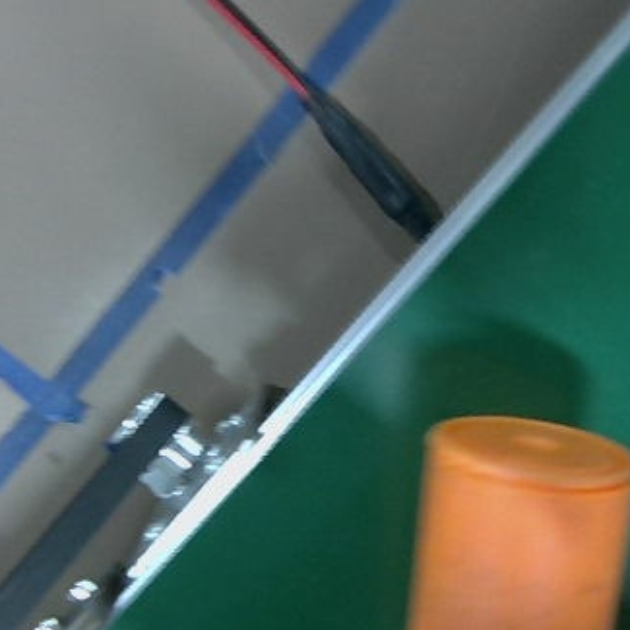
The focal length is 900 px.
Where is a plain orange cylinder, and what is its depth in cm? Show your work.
Position in the image: (528, 499)
Edge pixels: (409, 605), (613, 627)
Size in the image = √((613 − 409)² + (627 − 605)²) = 205 px
True size ≈ 4.6 cm
Depth = focal length × true size ÷ size in the image = 900 × 4.6 ÷ 205 = 20.2 cm
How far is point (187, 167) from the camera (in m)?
0.271
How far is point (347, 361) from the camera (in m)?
0.215
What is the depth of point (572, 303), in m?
0.215
